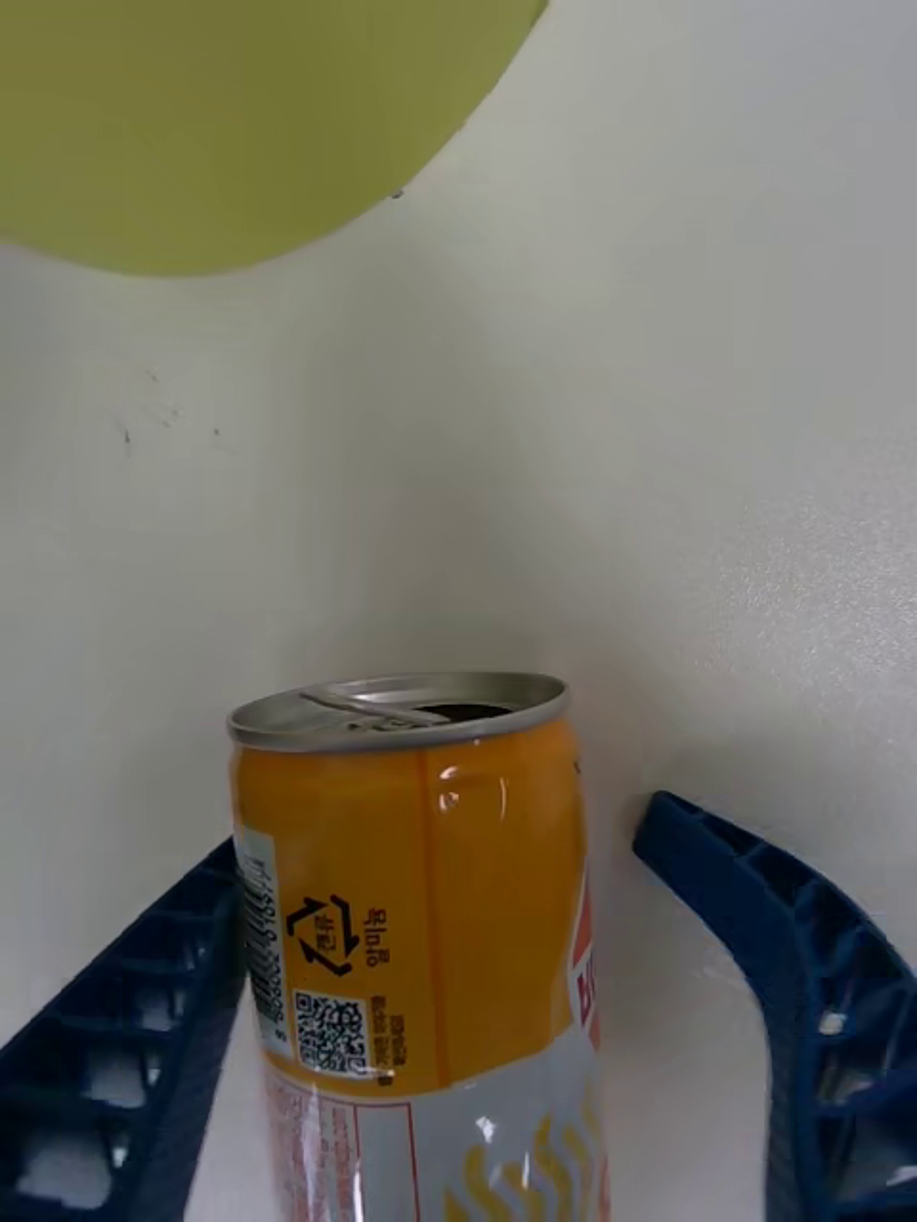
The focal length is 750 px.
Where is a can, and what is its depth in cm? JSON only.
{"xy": [419, 919], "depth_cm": 9.1}
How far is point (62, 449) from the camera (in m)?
0.160
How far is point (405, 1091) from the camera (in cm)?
9.2
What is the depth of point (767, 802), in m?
0.129
